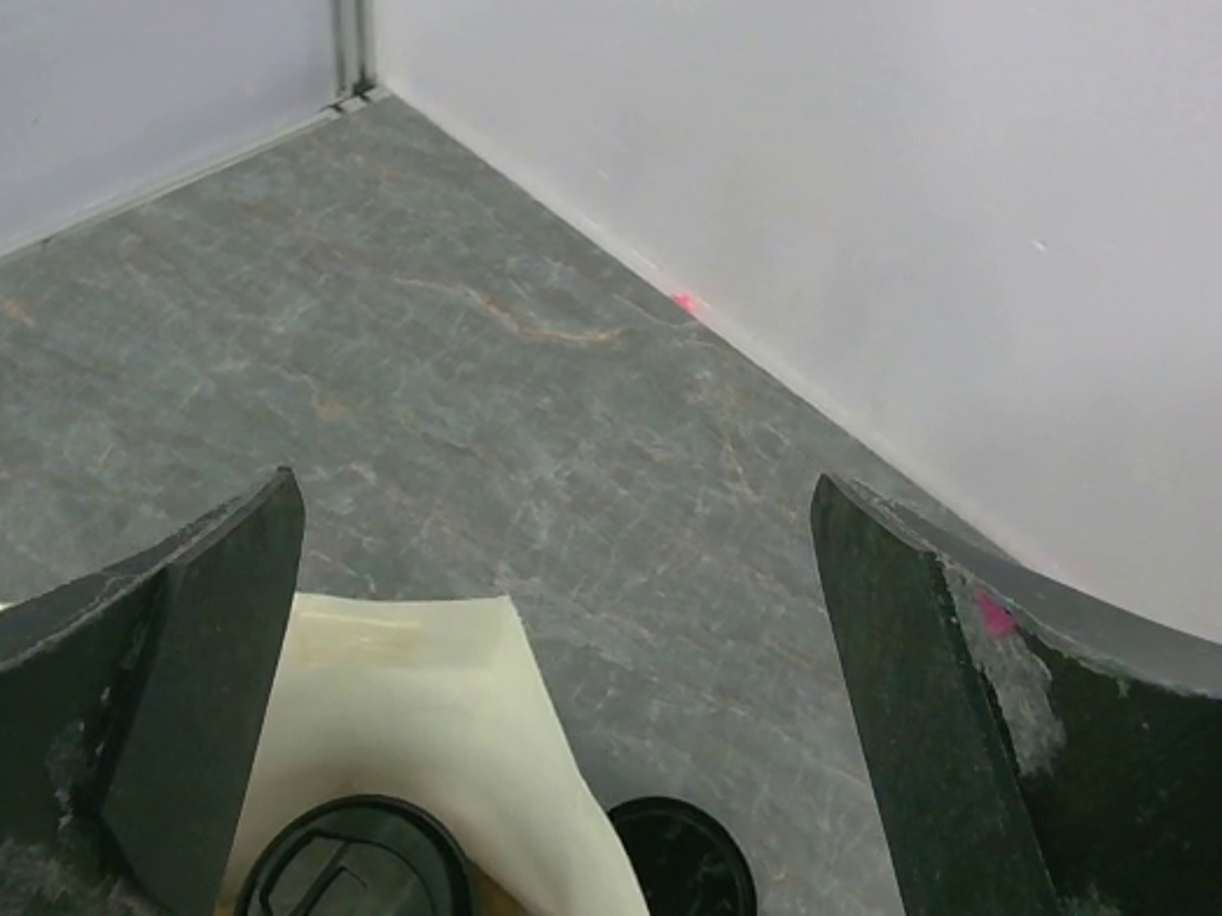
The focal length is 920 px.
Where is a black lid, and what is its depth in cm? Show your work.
Pixel: (363, 861)
Opposite edges: (258, 863), (468, 863)
Apparent size = 468 - 258 = 210 px
Actual size ~ 7.5 cm
Distance = focal length * actual size / apparent size = 920 * 7.5 / 210 = 32.9 cm
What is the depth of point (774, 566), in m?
0.581
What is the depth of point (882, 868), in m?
0.474
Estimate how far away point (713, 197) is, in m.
0.660
